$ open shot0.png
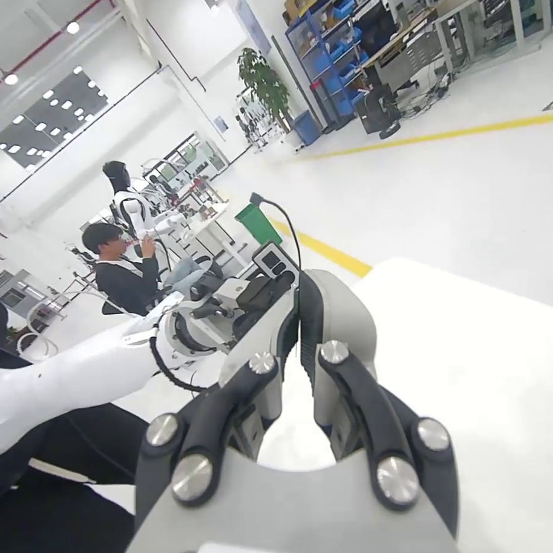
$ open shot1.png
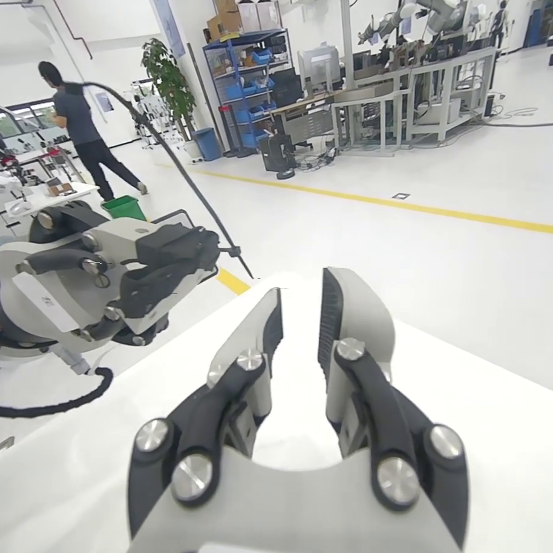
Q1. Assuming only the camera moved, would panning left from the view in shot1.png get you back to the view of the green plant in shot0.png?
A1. yes

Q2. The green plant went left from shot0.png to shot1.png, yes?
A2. yes

